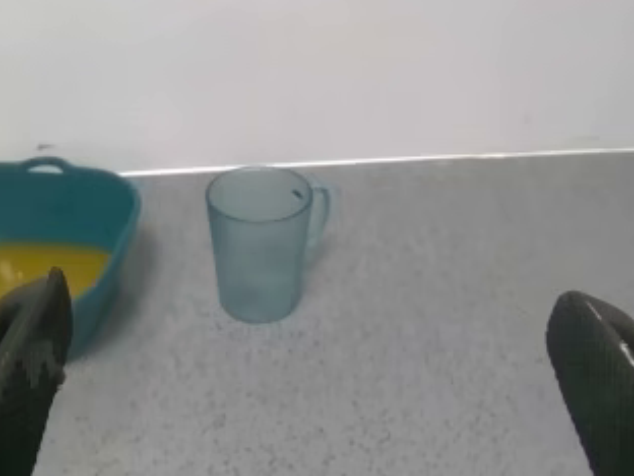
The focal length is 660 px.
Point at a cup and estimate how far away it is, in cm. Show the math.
Position in the image: (263, 245)
Edge pixels: (267, 167), (267, 322)
Apparent size = 322 - 167 = 155 px
Physical size: about 12.9 cm
Depth = focal length * physical size / apparent size = 660 * 12.9 / 155 = 54.9 cm
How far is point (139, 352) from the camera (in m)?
0.547
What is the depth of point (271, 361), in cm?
53.7
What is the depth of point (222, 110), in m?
0.723
